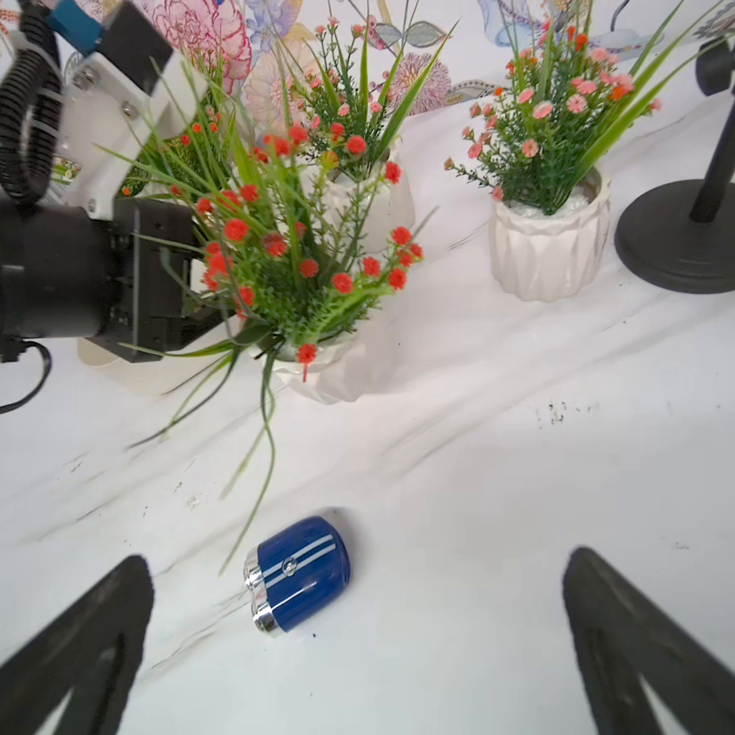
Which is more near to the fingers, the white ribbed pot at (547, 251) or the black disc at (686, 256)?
the white ribbed pot

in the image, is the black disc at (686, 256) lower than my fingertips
no

